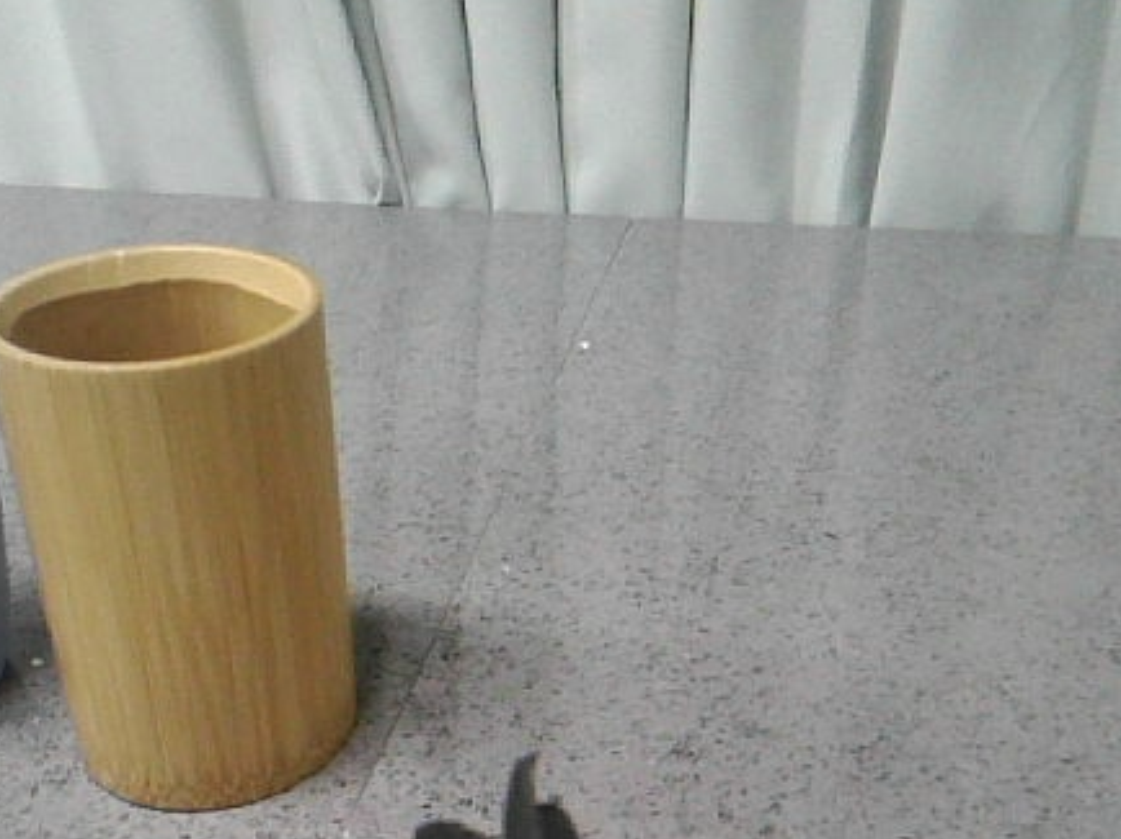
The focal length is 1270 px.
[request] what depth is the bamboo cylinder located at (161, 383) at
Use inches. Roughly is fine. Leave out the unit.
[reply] 11
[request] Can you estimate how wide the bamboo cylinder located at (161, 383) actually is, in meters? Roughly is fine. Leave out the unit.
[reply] 0.08
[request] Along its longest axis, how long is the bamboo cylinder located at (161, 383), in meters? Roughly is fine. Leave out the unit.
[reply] 0.15
